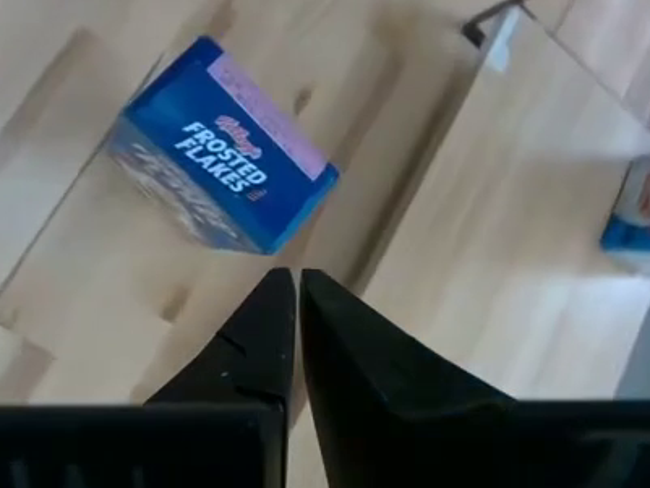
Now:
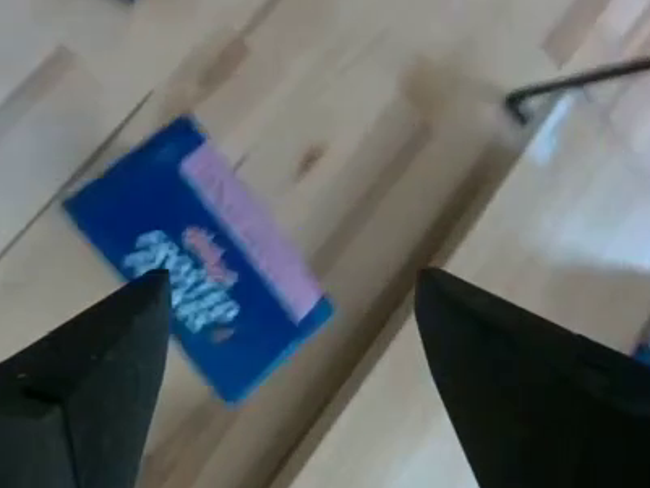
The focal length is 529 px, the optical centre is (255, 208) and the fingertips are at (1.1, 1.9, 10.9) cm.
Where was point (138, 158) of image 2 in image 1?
[170, 73]
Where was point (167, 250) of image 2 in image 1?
[206, 136]
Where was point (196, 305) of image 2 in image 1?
[233, 175]
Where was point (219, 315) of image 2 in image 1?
[251, 181]
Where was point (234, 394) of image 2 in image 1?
[271, 245]
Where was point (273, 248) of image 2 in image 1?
[285, 130]
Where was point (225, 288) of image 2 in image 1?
[252, 161]
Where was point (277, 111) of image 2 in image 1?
[268, 59]
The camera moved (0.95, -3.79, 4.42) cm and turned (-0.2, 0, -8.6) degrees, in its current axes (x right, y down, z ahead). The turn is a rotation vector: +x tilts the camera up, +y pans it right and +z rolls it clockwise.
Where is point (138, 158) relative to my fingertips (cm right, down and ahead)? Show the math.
In image 1: (170, 73)
Lens distortion: small
Without the rotation = (170, 73) rotated by (0.2, 0, 8.6) degrees = (191, 60)
Parallax in y = 60 - 158 = -98 px
Pixels from centre = 60 - 208 = -148 px
Depth = (focal length × move down - pixels from centre × move ahead) / parallax = (529 × (-3.79) - (-148) × 4.42) / (-98) = (-2004.91 - (-654.16)) / (-98) = -1350.75 / (-98) = 13.8 cm
Right of the camera = (x - centre x) × depth / focal length = (138 - 255) × 13.8 / 529 = -3.1 cm
Down from the camera = (y - centre y) × depth / focal length = (158 - 208) × 13.8 / 529 = -1.3 cm
Offset = (right, down, depth) - fingertips = (-3.1, -1.3, 13.8) - (1.1, 1.9, 10.9) = (-4.2, -3.2, 2.9) cm
Would the fingertips close on that exact spot? no
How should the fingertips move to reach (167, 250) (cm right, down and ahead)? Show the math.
In image 1: (206, 136)
Lens distortion: small
Without the rotation = (206, 136) rotated by (0.2, 0, 8.6) degrees = (217, 128)
Parallax in y = 128 - 250 = -122 px
Pixels from centre = 128 - 208 = -80 px
Depth = (focal length × move down - pixels from centre × move ahead) / parallax = (529 × (-3.79) - (-80) × 4.42) / (-122) = (-2004.91 - (-353.6)) / (-122) = -1651.31 / (-122) = 13.5 cm
Right of the camera = (x - centre x) × depth / focal length = (167 - 255) × 13.5 / 529 = -2.2 cm
Down from the camera = (y - centre y) × depth / focal length = (250 - 208) × 13.5 / 529 = 1.1 cm
Offset = (right, down, depth) - fingertips = (-2.2, 1.1, 13.5) - (1.1, 1.9, 10.9) = (-3.3, -0.8, 2.6) cm
Would the fingertips close on that exact spot? no
